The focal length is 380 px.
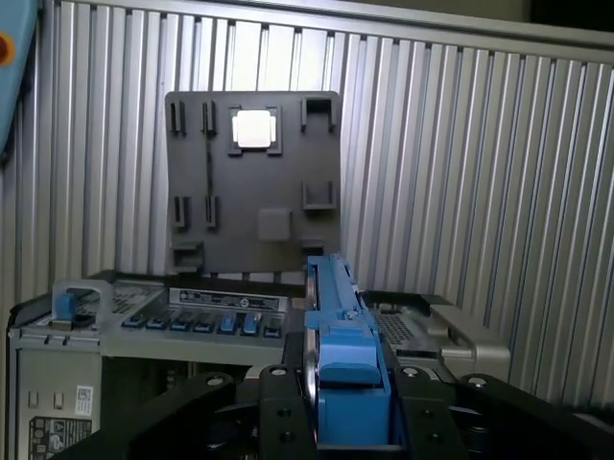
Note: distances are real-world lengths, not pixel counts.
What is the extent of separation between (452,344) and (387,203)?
0.194 m

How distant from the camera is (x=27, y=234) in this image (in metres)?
0.457

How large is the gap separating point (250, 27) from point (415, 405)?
18.16 inches

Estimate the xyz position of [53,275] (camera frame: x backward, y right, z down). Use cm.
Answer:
(-46.3, -31.4, 5.0)

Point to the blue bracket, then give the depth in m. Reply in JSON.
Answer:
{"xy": [338, 355], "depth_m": 0.115}

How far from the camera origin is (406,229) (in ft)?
1.567

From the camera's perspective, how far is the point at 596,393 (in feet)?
1.695

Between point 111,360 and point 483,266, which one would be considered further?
point 483,266

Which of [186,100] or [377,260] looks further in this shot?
[377,260]

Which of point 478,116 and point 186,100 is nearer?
point 186,100

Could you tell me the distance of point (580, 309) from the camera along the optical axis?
501 millimetres

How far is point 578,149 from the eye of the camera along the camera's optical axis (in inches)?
18.87

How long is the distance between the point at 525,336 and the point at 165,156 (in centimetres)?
51.8

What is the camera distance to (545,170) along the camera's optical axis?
0.479 meters

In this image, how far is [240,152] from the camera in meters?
0.443

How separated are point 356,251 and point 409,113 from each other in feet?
0.597

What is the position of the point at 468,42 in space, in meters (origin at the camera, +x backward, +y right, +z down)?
(-0.459, 0.196, -0.235)

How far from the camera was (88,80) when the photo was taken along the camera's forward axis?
0.443 meters
